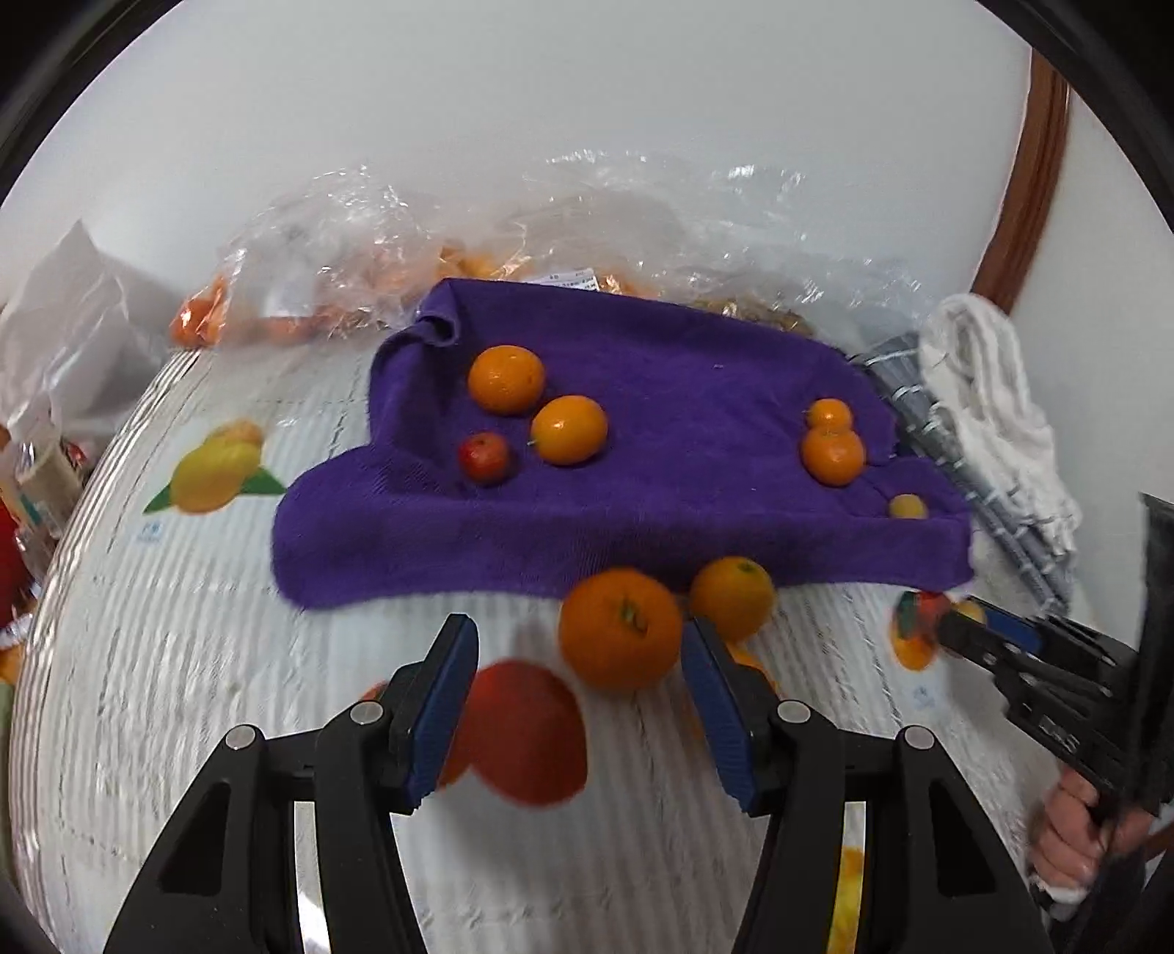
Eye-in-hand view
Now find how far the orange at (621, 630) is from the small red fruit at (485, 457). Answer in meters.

roughly 0.094 meters

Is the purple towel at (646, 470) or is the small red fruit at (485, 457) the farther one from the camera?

the purple towel

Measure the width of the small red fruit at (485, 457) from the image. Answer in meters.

roughly 0.023 meters

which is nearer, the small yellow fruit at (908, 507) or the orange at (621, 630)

the orange

